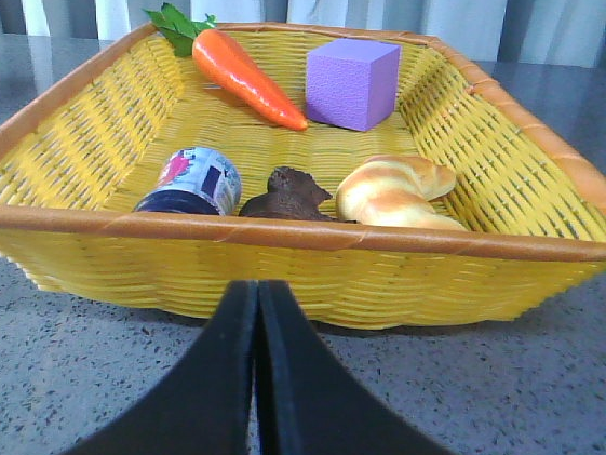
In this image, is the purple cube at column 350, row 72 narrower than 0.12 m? Yep
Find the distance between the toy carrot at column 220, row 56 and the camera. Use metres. 0.471 m
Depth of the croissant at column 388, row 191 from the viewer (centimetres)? 28.6 cm
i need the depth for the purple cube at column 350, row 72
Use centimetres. 43.1 cm
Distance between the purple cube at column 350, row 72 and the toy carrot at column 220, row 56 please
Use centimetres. 11.7 cm
